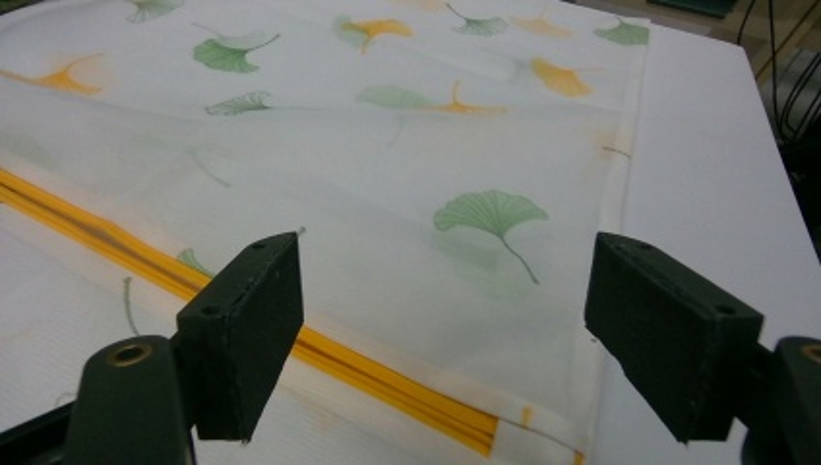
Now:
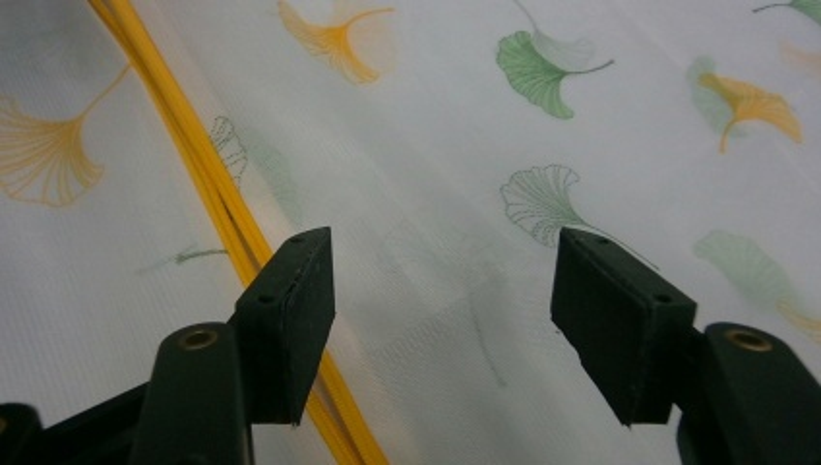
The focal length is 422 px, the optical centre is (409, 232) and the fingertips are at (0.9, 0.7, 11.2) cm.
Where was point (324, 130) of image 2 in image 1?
[66, 124]
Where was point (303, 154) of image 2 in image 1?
[52, 139]
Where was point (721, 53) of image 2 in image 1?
[352, 12]
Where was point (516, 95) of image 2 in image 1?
[213, 71]
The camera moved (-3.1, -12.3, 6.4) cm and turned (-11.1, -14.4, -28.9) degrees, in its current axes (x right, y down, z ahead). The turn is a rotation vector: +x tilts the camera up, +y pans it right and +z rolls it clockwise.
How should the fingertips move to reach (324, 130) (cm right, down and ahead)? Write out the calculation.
In image 1: (66, 124)
Lens distortion: small
With the camera's turn undone = (66, 124) rotated by (11.1, 14.4, 28.9) degrees = (292, -70)
Disparity in y = -70 - 130 = -200 px
Pixels from centre = -70 - 232 = -302 px
Depth = (focal length * move down - pixels from centre * move ahead) / disparity = (422 * (-12.3) - (-302) * 6.4) / (-200) = (-5190.6 - (-1932.8)) / (-200) = -3257.8 / (-200) = 16.3 cm
Right of the camera = (x - centre x) * depth / focal length = (324 - 409) * 16.3 / 422 = -3.3 cm
Down from the camera = (y - centre y) * depth / focal length = (130 - 232) * 16.3 / 422 = -3.9 cm
Offset = (right, down, depth) - fingertips = (-3.3, -3.9, 16.3) - (0.9, 0.7, 11.2) = (-4.2, -4.6, 5.1) cm
Would closing now pinch that exact spot? no
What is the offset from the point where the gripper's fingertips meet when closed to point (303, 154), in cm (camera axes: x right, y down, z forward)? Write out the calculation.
In image 1: (52, 139)
Lens distortion: small
With the camera's turn undone = (52, 139) rotated by (11.1, 14.4, 28.9) degrees = (277, -60)
Disparity in y = -60 - 154 = -214 px
Pixels from centre = -60 - 232 = -292 px
Depth = (focal length * move down - pixels from centre * move ahead) / disparity = (422 * (-12.3) - (-292) * 6.4) / (-214) = (-5190.6 - (-1868.8)) / (-214) = -3321.8 / (-214) = 15.5 cm
Right of the camera = (x - centre x) * depth / focal length = (303 - 409) * 15.5 / 422 = -3.9 cm
Down from the camera = (y - centre y) * depth / focal length = (154 - 232) * 15.5 / 422 = -2.9 cm
Offset = (right, down, depth) - fingertips = (-3.9, -2.9, 15.5) - (0.9, 0.7, 11.2) = (-4.8, -3.6, 4.3) cm
Would closing now pinch that exact spot? no
